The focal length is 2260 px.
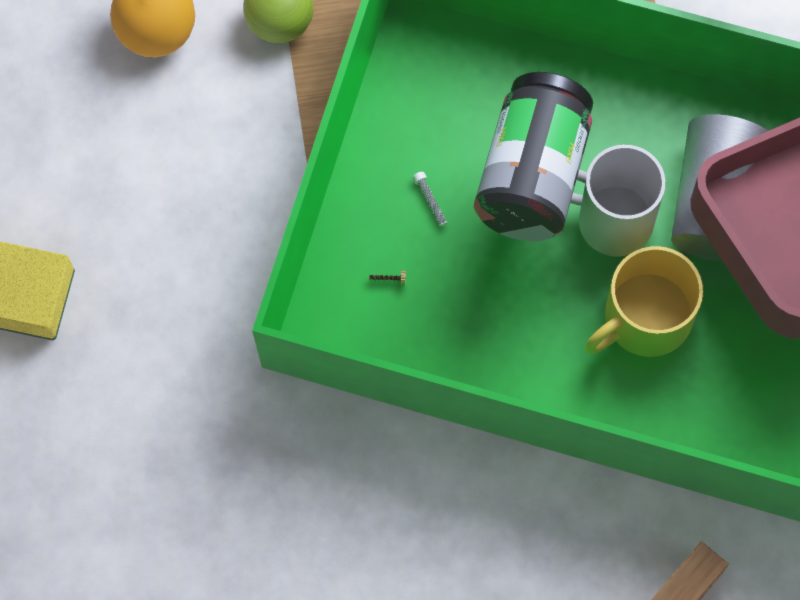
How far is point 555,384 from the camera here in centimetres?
207.6

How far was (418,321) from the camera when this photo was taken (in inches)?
82.49

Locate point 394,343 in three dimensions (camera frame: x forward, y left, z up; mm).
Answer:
(2089, 5, -40)

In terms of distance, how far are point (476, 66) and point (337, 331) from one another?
0.970 ft

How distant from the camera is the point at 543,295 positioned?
82.72 inches

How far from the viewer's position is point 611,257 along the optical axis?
211.1 centimetres

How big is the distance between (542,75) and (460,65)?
0.183m

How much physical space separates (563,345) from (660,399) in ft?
0.334

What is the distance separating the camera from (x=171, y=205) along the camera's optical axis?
213.8 cm

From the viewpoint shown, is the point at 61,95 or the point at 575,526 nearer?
the point at 575,526

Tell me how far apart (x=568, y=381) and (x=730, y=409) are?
15.0cm

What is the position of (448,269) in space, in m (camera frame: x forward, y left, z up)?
(2.110, -0.045, 0.028)

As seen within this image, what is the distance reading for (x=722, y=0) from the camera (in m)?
2.193

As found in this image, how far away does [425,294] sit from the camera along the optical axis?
2103 mm

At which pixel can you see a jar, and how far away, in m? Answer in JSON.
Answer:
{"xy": [535, 157], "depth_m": 1.966}

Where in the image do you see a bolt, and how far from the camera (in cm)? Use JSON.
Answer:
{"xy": [429, 197], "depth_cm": 212.1}

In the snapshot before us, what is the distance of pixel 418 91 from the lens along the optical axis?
216.4 cm

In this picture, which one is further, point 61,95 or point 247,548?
point 61,95
